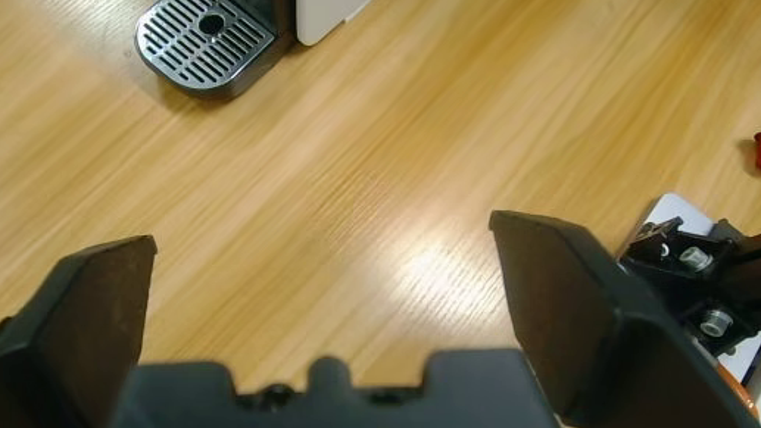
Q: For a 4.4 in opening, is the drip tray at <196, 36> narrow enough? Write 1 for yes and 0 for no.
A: 1
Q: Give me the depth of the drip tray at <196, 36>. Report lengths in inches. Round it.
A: 12
